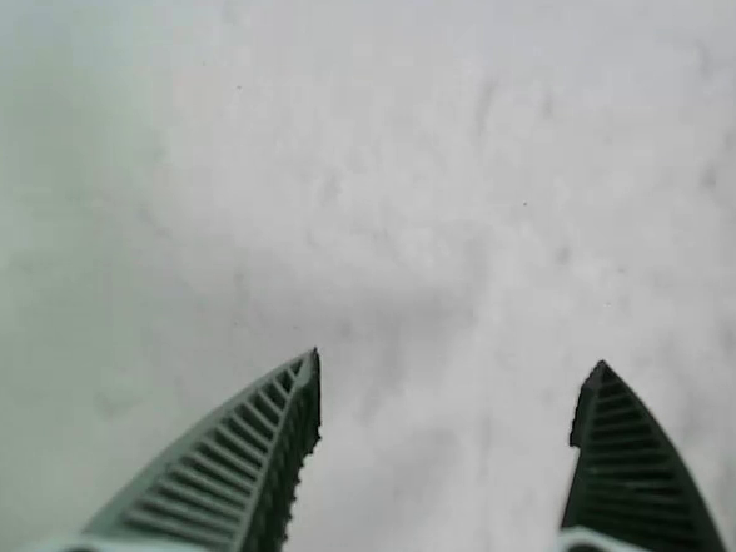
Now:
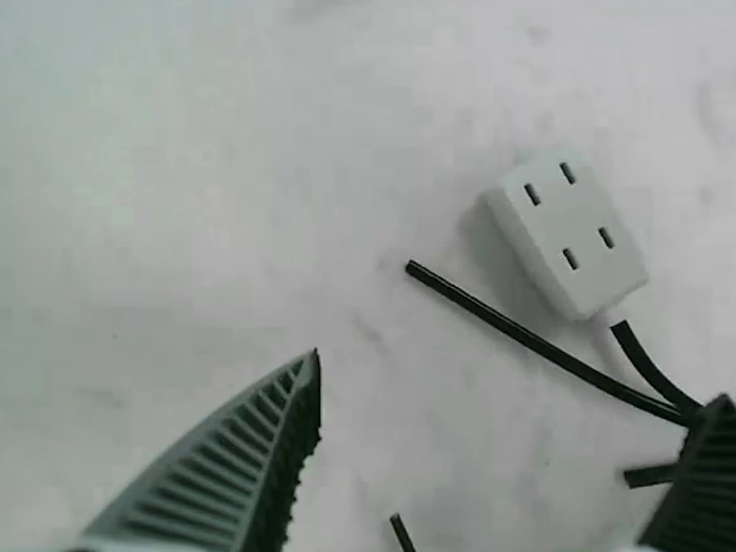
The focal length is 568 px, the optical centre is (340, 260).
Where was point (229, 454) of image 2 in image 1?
on the gripper
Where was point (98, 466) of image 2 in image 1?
[415, 325]
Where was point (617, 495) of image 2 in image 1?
out of view
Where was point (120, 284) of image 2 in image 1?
[523, 138]
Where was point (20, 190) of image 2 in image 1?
[454, 3]
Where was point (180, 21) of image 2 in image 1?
out of view
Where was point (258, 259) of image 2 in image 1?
[691, 167]
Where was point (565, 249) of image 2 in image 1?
out of view
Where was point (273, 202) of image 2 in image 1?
[730, 112]
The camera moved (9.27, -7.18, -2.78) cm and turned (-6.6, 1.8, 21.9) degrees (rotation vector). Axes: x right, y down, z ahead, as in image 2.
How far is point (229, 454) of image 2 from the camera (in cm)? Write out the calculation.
Match in image 1: it moves with the camera, so can't triangulate
Estimated depth: about 9.4 cm
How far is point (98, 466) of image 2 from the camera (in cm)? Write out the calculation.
Match in image 1: (415, 325)
Lens distortion: small
Without the rotation = (415, 325) rotated by (6.6, -1.8, -21.9) degrees = (403, 232)
Shift in x = 403 - 98 = 305 px
Pixels from centre = 403 - 340 = 63 px
Depth = (focal length * move right - pixels from centre * move ahead) / shift = (568 * 9.27 - 63 * (-2.78)) / 305 = (5265.36 - (-175.14)) / 305 = 5440.5 / 305 = 17.8 cm
